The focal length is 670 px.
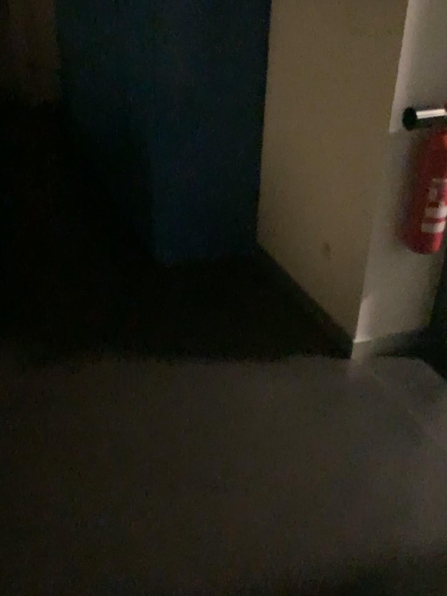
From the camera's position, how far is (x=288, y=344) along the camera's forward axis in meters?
2.57

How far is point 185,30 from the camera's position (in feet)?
8.71

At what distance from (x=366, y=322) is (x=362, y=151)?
2.08ft

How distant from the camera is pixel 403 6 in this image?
197 centimetres

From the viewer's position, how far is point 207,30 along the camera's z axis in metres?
2.70

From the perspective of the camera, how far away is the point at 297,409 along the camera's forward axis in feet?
7.36

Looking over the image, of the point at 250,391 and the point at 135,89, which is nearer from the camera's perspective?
the point at 250,391

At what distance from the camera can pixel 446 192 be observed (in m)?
2.30

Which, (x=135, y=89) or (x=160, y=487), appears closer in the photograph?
(x=160, y=487)

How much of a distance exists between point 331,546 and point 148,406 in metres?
0.79

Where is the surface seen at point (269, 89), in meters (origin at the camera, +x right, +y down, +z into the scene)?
(0.19, -0.88, 2.86)

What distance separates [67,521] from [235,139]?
183 cm

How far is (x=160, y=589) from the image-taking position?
1.61 m

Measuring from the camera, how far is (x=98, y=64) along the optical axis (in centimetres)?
339

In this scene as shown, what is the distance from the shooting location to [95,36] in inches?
132

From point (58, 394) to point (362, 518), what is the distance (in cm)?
109

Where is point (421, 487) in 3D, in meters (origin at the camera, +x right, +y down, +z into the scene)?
(0.57, 0.55, 1.94)

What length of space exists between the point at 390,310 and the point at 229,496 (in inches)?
40.1

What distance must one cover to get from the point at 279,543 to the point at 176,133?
1.77 metres

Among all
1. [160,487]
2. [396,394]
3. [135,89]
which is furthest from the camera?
[135,89]

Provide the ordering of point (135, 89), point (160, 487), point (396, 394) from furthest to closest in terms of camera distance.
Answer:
point (135, 89)
point (396, 394)
point (160, 487)

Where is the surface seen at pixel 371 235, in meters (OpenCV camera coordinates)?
(0.51, -0.22, 2.34)
